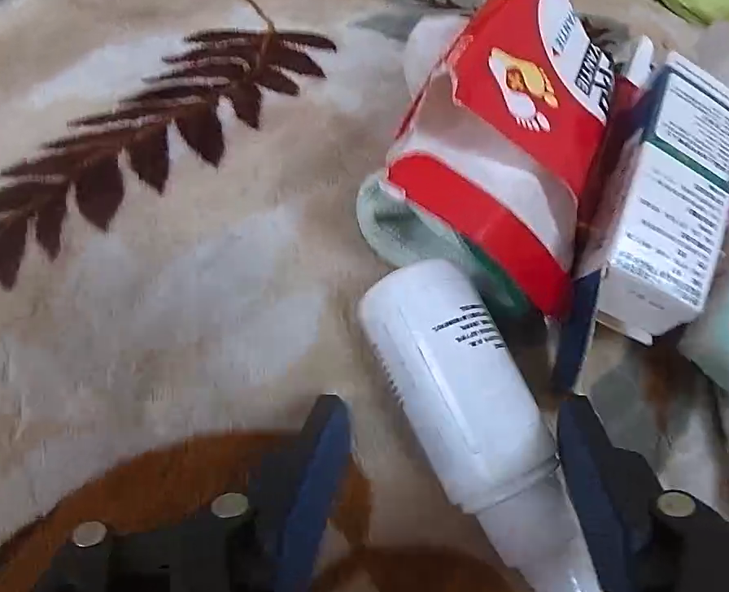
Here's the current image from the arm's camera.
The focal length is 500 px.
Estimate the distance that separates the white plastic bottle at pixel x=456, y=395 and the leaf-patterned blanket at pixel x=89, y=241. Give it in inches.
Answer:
That's roughly 4 in.
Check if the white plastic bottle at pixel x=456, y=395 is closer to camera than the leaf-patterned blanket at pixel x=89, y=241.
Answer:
yes
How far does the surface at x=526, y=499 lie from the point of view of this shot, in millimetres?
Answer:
It's 101 mm away.
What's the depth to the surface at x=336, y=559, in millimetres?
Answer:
Somewhere near 107 mm.
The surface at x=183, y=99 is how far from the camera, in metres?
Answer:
Somewhere near 0.16 m.
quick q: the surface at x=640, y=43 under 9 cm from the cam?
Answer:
no
